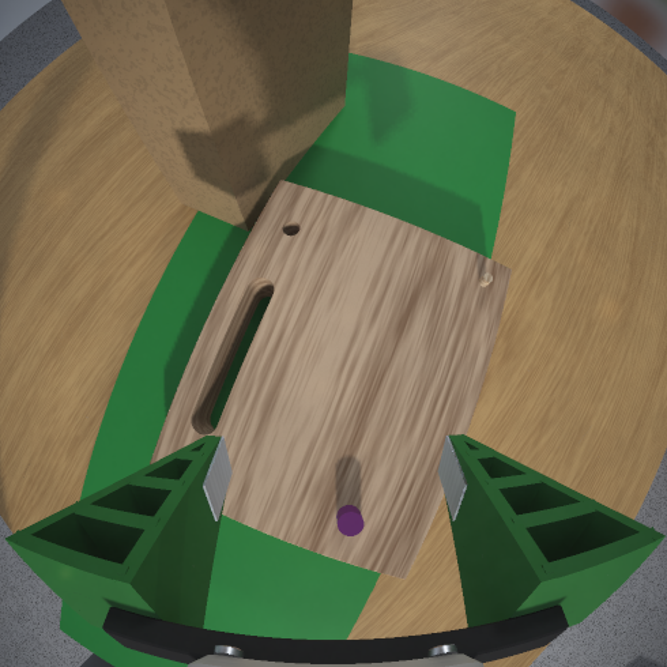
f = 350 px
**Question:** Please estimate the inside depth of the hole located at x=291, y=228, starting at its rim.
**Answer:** 1.5 cm

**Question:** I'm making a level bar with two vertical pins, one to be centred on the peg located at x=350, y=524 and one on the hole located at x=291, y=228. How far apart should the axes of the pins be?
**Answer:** 15.5 cm

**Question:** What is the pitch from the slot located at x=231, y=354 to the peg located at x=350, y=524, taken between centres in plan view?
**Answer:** 10.1 cm

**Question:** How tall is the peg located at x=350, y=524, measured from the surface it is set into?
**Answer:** 1.3 cm

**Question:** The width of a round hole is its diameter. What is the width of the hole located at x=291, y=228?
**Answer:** 1.0 cm

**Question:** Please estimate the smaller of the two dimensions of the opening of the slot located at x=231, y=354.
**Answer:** 1.5 cm

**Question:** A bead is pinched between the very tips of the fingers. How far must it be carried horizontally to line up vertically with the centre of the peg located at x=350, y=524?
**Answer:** 4.1 cm

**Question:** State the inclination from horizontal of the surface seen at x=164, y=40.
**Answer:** 90°

